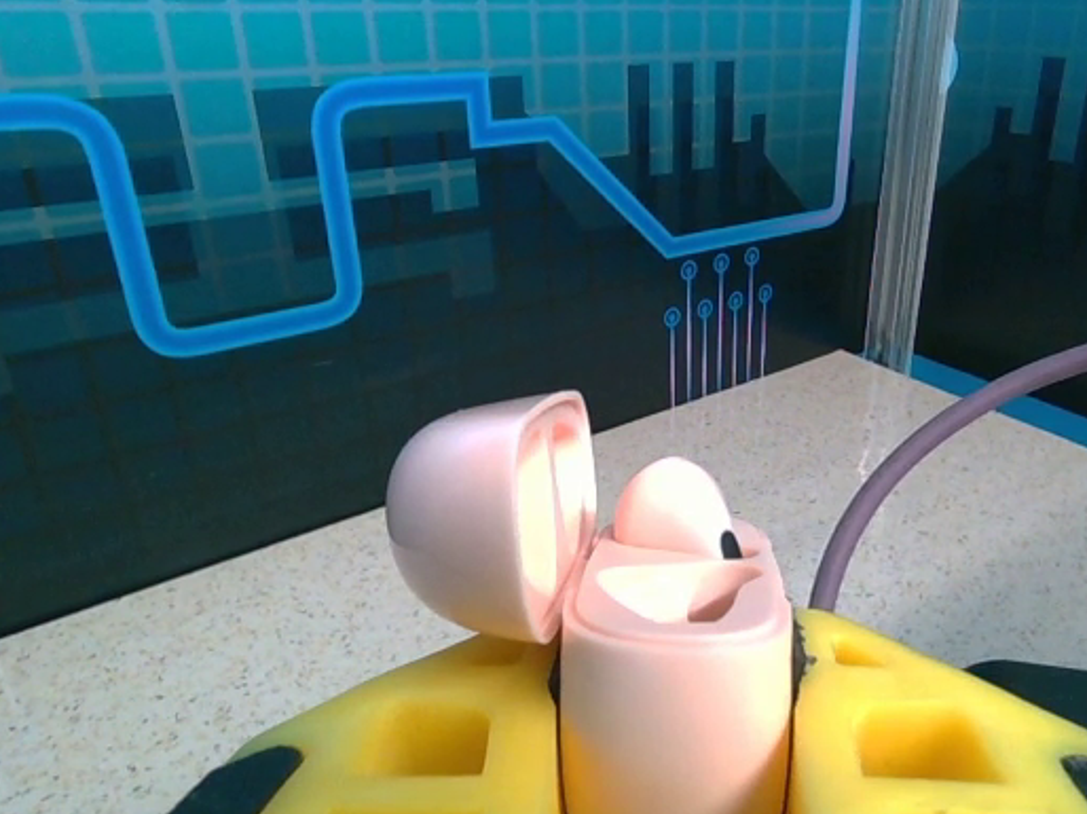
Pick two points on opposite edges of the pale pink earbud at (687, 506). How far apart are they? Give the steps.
True size ≈ 1.2 cm
Edge pixels: (622, 496), (731, 514)
Size in the image = sqrt((731 - 622)^2 + (514 - 496)^2) = 110 px
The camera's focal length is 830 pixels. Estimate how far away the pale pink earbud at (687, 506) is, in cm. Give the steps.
Depth = focal length * true size / size in the image = 830 * 1.2 / 110 = 9.1 cm
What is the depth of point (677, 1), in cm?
62.5
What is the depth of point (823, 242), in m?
0.806
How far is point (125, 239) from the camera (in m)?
0.455
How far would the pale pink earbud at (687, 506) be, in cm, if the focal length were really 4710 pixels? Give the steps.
Depth = focal length * true size / size in the image = 4710 * 1.2 / 110 = 51.4 cm
